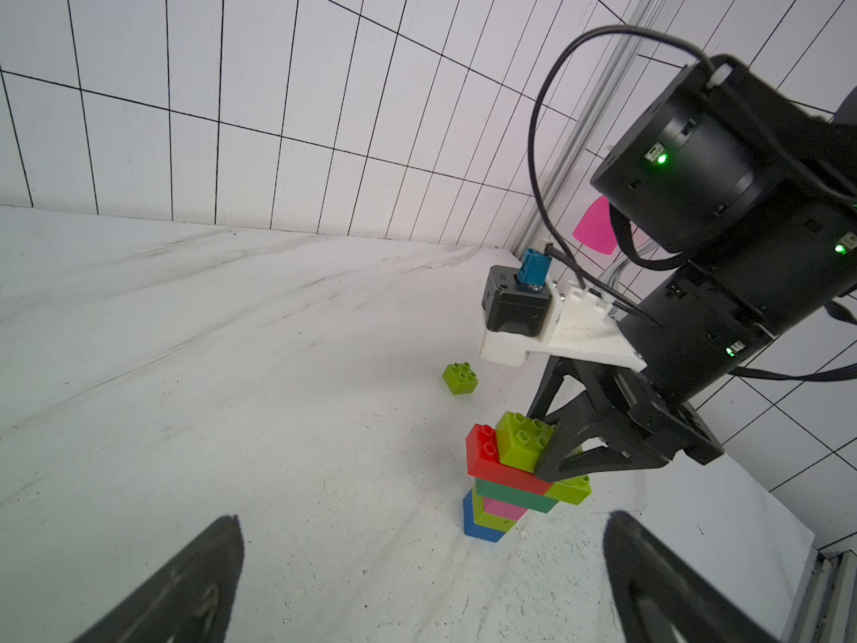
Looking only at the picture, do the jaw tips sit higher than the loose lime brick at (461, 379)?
no

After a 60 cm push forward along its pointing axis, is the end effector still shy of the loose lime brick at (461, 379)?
no

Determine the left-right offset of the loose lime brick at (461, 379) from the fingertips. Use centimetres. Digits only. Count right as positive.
5.6

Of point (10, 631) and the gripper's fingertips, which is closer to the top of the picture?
the gripper's fingertips

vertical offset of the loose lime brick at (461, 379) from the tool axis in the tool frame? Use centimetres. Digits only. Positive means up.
-16.2

